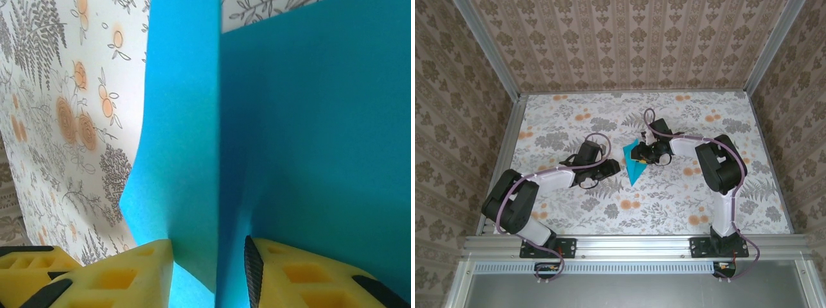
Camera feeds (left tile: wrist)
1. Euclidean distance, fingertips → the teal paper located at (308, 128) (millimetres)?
~55 millimeters.
